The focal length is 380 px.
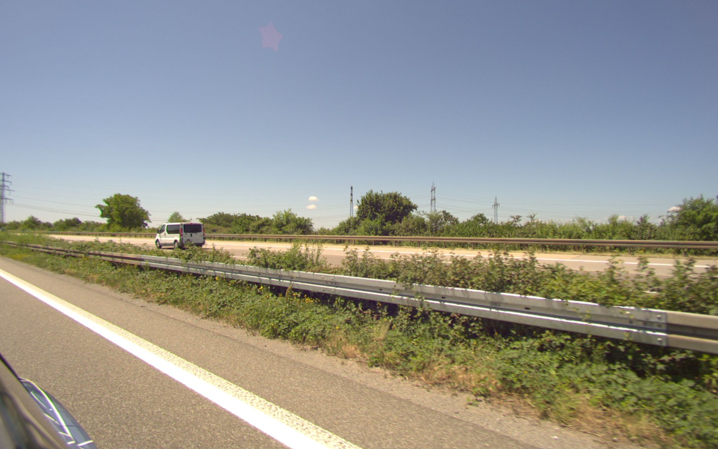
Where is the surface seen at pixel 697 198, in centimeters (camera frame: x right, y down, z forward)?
(1742, -129, 1958)

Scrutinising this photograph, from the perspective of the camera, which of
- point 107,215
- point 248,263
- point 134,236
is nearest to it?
point 248,263

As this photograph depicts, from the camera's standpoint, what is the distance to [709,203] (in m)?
19.0

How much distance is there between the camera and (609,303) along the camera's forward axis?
349cm

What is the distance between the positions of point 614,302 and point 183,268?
28.7 ft

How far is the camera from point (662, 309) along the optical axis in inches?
129

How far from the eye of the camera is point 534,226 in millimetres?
24881

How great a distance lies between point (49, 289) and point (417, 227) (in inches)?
945

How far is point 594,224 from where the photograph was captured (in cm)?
2215

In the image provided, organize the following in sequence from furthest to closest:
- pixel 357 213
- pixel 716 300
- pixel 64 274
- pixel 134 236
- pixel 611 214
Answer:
1. pixel 134 236
2. pixel 357 213
3. pixel 611 214
4. pixel 64 274
5. pixel 716 300

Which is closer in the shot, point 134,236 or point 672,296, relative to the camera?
point 672,296

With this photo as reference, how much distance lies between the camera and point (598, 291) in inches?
144

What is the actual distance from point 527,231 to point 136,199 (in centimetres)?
7065

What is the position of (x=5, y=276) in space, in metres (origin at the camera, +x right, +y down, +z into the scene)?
(-11.43, 1.65, 11.98)

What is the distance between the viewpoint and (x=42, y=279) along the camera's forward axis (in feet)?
36.8

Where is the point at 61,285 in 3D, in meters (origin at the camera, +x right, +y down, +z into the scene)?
(-7.97, 1.58, 9.95)

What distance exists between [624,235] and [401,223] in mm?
15470

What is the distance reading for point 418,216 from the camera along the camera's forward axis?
31.7 meters

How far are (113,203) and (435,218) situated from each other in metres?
64.5

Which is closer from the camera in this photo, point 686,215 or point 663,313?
point 663,313

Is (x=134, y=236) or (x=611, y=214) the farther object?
(x=134, y=236)

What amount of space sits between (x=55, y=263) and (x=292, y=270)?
9906 millimetres

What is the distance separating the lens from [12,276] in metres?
12.2
